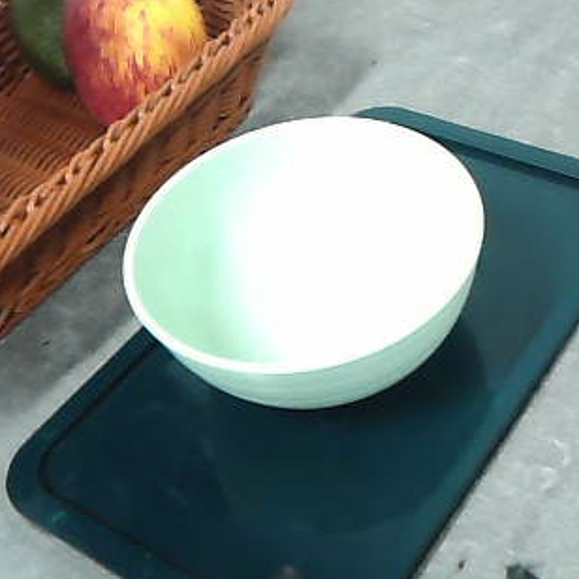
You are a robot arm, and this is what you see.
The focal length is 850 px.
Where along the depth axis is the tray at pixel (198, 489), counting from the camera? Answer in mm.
About 322 mm
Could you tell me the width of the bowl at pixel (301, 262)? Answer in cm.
About 12.9 cm
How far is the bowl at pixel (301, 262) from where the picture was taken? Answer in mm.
About 368 mm
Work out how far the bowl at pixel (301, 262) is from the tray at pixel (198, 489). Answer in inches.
About 4.3 in
